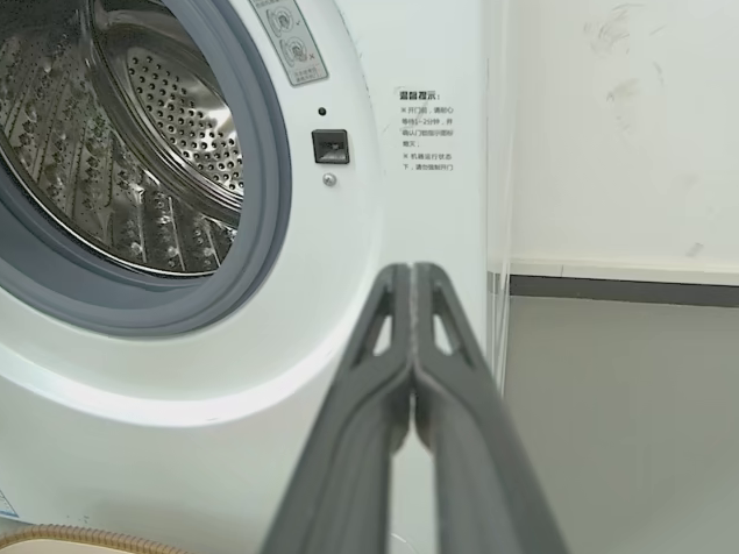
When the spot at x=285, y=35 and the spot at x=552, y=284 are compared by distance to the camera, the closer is the spot at x=285, y=35.
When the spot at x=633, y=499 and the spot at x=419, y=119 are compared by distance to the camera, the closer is the spot at x=419, y=119.
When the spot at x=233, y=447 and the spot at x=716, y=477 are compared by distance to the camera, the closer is the spot at x=233, y=447.
